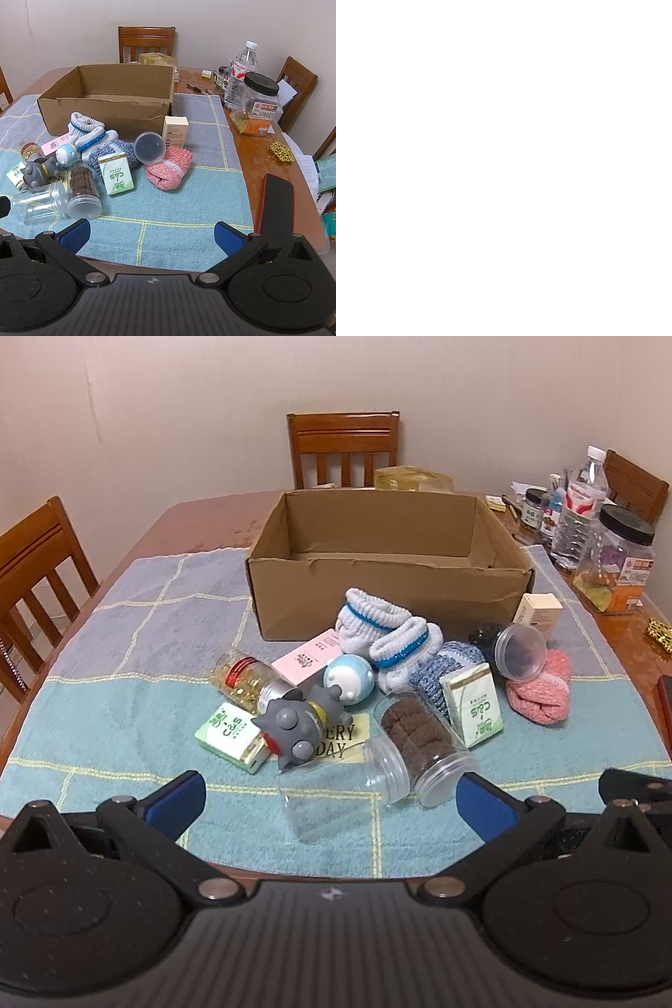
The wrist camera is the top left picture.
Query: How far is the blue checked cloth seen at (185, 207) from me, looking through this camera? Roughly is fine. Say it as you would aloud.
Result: thirty-one centimetres
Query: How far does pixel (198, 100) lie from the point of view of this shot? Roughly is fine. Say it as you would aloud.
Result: fifty-seven centimetres
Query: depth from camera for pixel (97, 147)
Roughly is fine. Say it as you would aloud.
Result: thirty-four centimetres
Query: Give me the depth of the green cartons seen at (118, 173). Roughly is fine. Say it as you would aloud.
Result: thirty centimetres
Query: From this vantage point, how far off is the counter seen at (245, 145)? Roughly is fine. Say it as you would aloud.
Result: forty-four centimetres
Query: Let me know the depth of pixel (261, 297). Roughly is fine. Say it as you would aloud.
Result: four centimetres
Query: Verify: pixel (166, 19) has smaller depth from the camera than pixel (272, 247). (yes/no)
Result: no
